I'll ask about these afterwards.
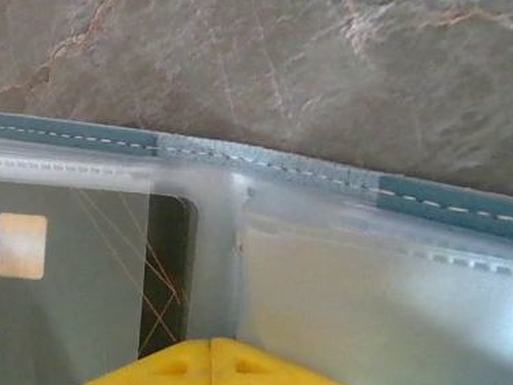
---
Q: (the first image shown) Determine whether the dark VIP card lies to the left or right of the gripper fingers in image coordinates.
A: left
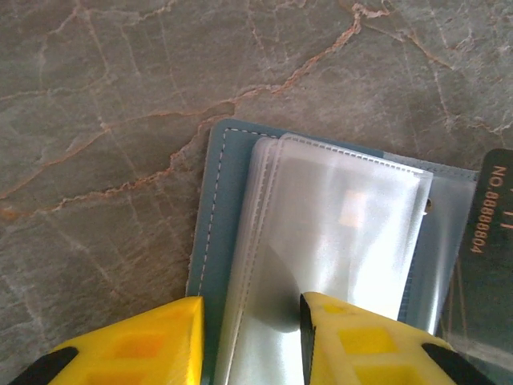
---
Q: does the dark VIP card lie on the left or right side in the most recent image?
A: right
